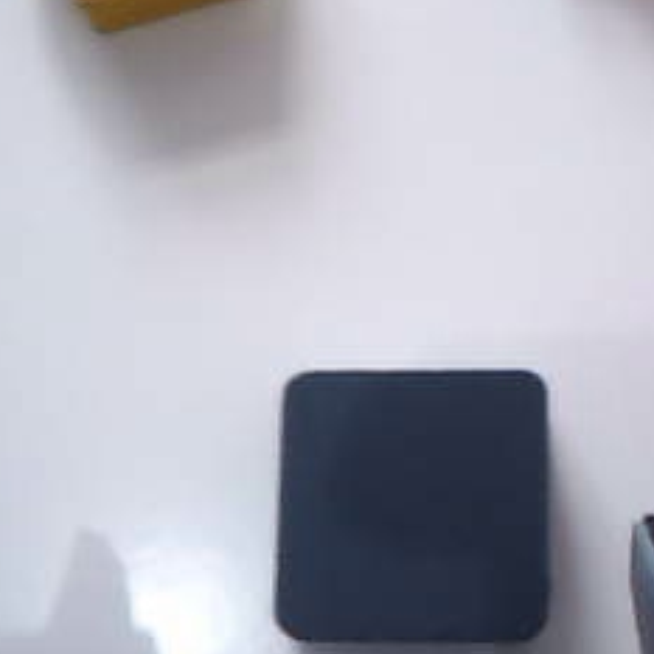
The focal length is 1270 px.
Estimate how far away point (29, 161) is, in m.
0.176
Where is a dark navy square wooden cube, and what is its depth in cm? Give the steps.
Pixel: (411, 492)
Edge pixels: (412, 374), (412, 641)
Size in pixels = 641 - 374 = 267 px
Real size: about 3.2 cm
Depth = focal length * real size / size in pixels = 1270 * 3.2 / 267 = 15.2 cm
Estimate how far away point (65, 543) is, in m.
0.168
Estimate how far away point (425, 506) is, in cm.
15.3
